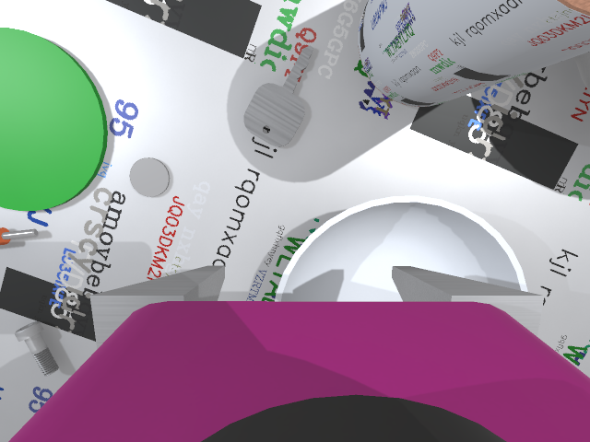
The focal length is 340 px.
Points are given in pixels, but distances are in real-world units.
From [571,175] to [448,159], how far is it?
0.068 meters

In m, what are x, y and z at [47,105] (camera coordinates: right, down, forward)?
(-0.126, -0.059, 0.175)

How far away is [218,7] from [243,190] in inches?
3.59

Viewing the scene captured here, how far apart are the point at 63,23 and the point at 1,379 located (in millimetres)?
209

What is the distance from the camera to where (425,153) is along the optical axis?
18.4 centimetres

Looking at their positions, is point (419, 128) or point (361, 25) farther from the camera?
point (419, 128)

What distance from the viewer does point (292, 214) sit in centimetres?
19.0

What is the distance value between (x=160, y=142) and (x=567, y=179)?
22.0 cm

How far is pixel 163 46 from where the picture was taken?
0.569 ft

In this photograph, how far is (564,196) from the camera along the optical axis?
0.188 metres

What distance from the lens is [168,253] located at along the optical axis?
194 millimetres

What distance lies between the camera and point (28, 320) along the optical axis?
202mm

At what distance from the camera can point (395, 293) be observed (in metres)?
0.194

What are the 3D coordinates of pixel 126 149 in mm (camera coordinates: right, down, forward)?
(-90, -38, 183)

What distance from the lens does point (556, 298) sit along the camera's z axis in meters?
0.200

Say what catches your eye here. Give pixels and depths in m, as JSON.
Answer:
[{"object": "key", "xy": [277, 107], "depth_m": 0.176}, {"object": "coaster", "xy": [46, 123], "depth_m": 0.177}, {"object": "coin", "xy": [149, 177], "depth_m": 0.184}, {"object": "bolt", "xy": [38, 347], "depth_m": 0.195}]
